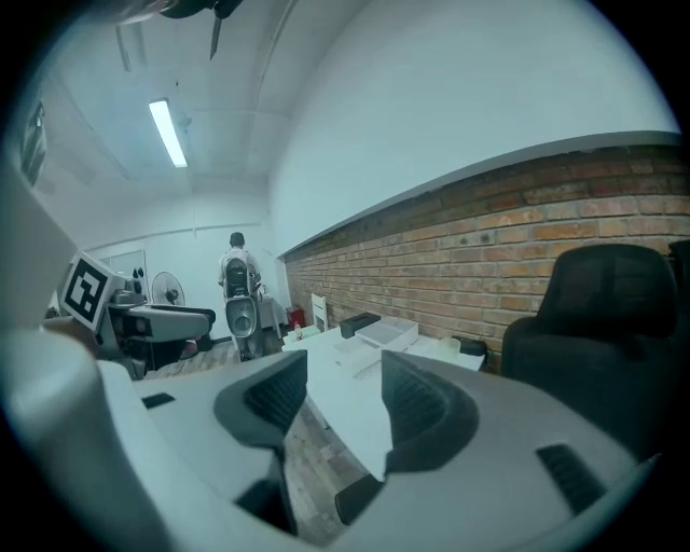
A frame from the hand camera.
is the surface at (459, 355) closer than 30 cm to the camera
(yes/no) No.
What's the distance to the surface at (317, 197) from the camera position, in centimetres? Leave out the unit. 118.4
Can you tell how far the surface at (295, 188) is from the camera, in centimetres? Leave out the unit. 154.3
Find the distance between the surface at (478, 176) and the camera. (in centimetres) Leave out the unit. 44.5
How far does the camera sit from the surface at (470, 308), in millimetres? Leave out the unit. 552
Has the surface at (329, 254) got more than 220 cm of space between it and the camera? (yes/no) No.
